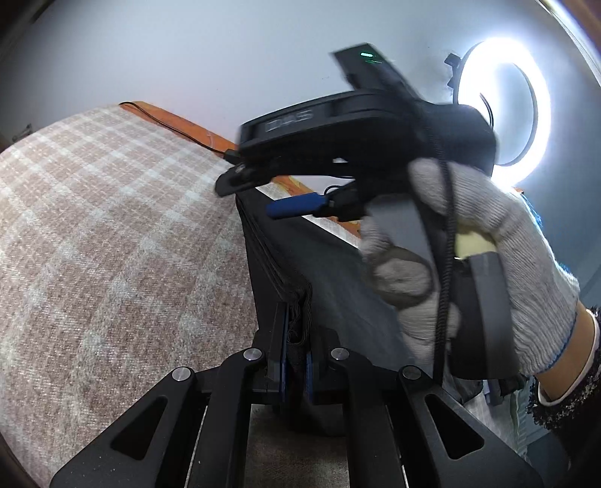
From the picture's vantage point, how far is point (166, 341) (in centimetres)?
10.5

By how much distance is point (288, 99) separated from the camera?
0.963 ft

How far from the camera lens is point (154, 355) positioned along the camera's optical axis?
0.314ft

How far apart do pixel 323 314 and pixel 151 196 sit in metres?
0.174

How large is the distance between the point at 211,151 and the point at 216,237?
159 millimetres

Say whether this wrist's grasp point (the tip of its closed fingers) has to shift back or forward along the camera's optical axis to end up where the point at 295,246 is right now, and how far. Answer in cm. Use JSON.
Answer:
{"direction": "forward", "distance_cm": 8.0}

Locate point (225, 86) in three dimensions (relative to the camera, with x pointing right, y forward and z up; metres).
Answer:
(-0.107, 0.272, 0.245)

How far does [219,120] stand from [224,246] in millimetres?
240

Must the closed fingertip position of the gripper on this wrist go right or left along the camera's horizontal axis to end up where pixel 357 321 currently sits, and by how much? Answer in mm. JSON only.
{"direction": "right", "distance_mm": 55}

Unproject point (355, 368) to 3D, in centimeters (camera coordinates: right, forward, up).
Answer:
(2.0, 7.0, -4.0)

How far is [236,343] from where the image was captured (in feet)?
0.434

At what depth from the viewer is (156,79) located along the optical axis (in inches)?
9.60

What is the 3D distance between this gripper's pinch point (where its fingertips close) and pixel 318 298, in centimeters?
6.0

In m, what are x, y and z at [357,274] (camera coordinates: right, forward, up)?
(0.067, 0.250, -0.028)

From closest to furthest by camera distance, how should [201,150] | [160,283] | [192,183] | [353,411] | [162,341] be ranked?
1. [353,411]
2. [162,341]
3. [160,283]
4. [192,183]
5. [201,150]

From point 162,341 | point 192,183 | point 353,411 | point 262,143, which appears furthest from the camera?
point 192,183

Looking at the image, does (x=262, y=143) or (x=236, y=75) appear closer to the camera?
(x=262, y=143)

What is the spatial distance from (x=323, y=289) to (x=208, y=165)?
18.9 cm

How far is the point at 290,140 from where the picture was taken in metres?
0.068

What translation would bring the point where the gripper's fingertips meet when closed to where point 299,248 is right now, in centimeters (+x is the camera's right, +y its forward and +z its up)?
(0.2, 8.3, 3.6)

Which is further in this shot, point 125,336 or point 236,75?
point 236,75

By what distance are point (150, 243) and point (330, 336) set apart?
0.428ft

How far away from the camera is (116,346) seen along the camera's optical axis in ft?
0.274

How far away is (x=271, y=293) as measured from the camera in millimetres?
142

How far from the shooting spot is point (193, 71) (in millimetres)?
248

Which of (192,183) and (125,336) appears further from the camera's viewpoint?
(192,183)

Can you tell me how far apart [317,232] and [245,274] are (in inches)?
4.27
